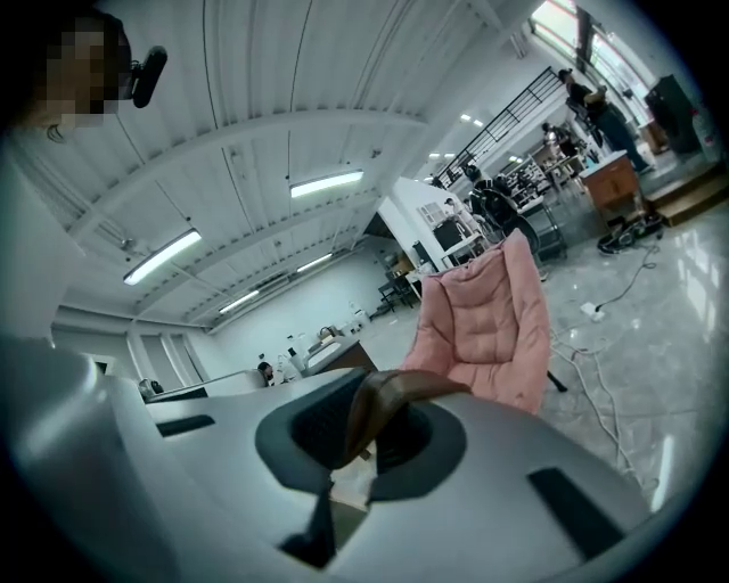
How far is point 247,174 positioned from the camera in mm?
1540

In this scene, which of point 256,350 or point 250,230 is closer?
point 250,230

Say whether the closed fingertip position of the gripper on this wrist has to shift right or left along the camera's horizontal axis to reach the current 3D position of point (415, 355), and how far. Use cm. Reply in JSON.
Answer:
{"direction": "right", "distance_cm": 24.2}

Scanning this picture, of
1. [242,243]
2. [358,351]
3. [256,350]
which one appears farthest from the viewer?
[256,350]

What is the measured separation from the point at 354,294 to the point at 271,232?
2.904 metres

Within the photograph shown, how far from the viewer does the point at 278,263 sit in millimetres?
4221

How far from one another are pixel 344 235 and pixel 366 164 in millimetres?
2281

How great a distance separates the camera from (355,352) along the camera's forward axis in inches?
40.68

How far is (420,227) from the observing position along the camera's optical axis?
3.320m

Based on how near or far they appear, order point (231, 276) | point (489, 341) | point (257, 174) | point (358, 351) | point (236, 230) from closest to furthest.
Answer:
point (489, 341) → point (358, 351) → point (257, 174) → point (236, 230) → point (231, 276)

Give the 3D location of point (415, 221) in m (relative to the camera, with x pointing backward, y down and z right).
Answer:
(-3.312, -1.359, 0.990)

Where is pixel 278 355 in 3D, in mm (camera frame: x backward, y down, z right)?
(-4333, 1903, -2467)

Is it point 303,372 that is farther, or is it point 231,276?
point 231,276

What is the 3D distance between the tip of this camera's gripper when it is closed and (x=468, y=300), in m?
0.864

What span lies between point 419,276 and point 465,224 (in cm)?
133.4

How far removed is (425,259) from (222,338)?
5802mm

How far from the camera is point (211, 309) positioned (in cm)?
343.7

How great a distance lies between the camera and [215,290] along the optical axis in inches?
127.60

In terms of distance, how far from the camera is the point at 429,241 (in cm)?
328.1

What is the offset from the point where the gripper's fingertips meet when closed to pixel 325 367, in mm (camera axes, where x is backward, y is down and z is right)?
(-848, 418, -239)

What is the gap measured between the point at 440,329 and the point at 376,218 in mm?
4440

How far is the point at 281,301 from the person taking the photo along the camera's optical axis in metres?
4.636

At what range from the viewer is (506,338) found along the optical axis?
59.4 centimetres

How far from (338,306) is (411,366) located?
429.4 cm

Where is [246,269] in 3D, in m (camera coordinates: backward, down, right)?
(-3.469, -0.429, -2.750)

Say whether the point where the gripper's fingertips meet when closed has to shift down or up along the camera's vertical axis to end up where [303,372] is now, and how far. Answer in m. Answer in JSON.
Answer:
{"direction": "down", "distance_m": 0.530}

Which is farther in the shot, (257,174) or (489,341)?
(257,174)
